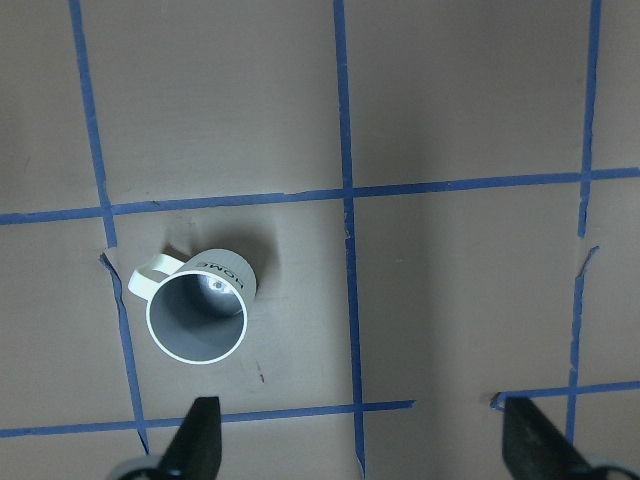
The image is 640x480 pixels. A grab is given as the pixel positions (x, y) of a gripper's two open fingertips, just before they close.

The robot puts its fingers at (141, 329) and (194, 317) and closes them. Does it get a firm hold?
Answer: Yes

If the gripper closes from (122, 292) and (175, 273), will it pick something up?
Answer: No

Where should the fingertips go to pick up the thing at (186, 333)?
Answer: [[202, 237], [209, 292]]

